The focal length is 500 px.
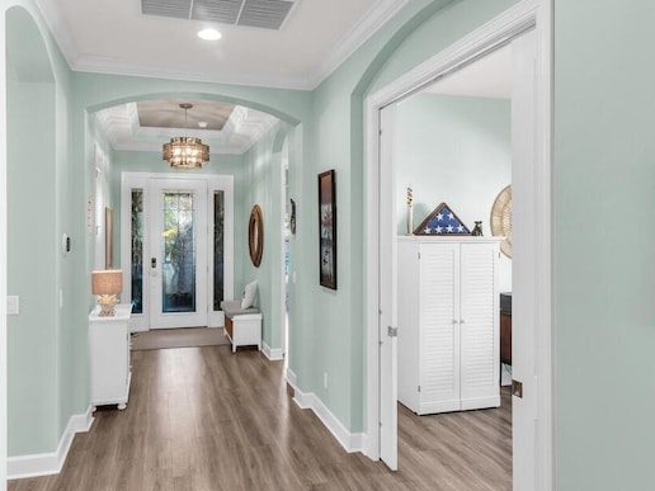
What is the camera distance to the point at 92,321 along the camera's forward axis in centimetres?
403

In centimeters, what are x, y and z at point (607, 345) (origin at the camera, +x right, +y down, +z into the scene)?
(83, 30, 154)

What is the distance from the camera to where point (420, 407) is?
13.8ft

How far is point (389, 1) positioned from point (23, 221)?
255 centimetres

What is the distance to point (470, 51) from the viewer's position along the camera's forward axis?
225cm

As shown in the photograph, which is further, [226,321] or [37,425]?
[226,321]

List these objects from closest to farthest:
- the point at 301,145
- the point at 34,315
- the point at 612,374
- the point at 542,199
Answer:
the point at 612,374, the point at 542,199, the point at 34,315, the point at 301,145

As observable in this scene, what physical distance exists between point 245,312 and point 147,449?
288 centimetres

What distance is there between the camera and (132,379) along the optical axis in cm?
503

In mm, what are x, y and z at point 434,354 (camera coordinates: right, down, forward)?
(888, 908, 4238)

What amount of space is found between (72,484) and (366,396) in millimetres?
1896

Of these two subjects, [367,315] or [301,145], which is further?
[301,145]

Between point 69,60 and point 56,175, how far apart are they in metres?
0.92

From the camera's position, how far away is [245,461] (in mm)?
3290

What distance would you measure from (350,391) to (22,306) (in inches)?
86.7

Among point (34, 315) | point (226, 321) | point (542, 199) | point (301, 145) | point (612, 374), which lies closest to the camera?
point (612, 374)

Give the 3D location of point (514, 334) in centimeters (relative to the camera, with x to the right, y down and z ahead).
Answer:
(73, 35, 200)

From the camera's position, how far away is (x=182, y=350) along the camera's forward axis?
6283 millimetres

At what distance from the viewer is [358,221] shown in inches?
136

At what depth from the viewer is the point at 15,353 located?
3033mm

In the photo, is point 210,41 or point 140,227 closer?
point 210,41

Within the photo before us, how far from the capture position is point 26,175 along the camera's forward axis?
9.87 feet

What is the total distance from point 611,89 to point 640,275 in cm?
55
